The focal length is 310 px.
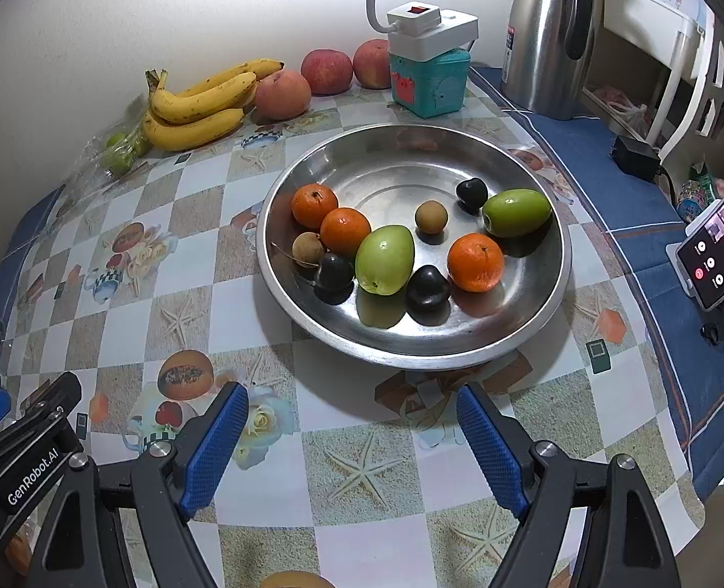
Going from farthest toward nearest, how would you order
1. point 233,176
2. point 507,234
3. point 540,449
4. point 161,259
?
point 233,176 > point 161,259 > point 507,234 > point 540,449

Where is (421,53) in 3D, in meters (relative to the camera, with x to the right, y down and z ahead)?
(0.060, -0.234, 0.231)

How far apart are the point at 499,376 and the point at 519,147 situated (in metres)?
0.26

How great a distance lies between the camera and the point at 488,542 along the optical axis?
0.13 meters

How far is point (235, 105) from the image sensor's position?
1.083 feet

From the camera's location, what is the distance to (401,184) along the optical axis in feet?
0.86

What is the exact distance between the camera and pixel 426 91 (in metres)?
0.28

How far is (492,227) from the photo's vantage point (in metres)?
0.21

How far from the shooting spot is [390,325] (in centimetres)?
20.0

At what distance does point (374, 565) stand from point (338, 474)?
0.06 m

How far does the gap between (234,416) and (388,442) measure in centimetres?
10.3

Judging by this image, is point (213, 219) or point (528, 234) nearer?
point (528, 234)

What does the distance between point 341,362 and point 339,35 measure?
1.549 feet

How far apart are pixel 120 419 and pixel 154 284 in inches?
4.92

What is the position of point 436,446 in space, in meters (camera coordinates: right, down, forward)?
(0.044, 0.088, 0.162)

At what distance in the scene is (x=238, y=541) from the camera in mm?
136

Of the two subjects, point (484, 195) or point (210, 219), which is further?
point (210, 219)

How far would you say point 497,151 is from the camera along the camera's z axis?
0.24 m

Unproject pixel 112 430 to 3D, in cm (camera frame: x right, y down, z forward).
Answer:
(-19.9, 10.8, 17.1)

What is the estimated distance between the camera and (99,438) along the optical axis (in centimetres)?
16.7

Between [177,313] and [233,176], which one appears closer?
[177,313]

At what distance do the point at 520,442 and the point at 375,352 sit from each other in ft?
0.32

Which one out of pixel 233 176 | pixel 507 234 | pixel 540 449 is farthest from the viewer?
pixel 233 176
